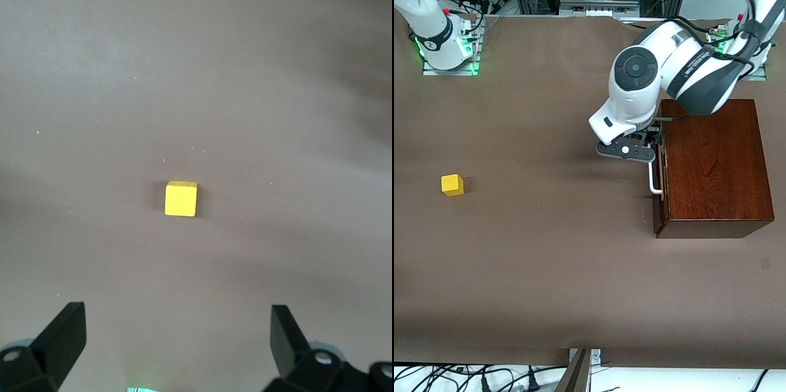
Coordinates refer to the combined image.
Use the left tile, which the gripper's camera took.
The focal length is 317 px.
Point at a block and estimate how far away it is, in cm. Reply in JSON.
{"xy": [181, 198], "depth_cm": 51.6}
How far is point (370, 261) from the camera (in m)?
0.595
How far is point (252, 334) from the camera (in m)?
0.629
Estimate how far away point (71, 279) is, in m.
0.600
